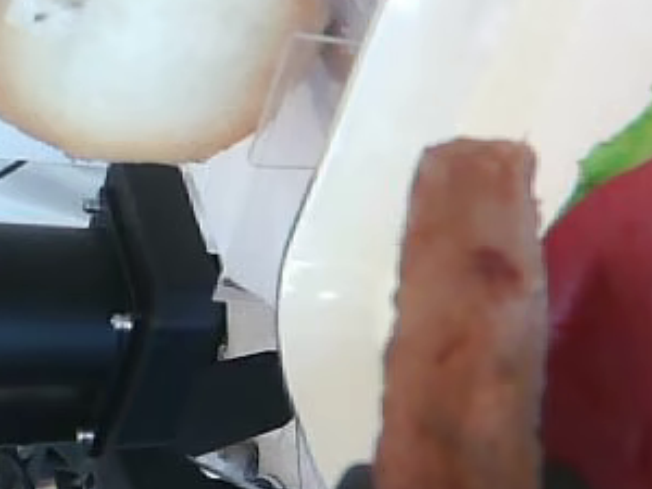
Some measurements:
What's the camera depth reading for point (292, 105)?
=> 31.4 cm.
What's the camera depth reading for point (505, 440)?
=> 9.8 cm.
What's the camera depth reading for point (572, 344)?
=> 15.7 cm.
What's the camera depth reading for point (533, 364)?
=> 10.2 cm.
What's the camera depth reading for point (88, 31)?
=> 27.8 cm.
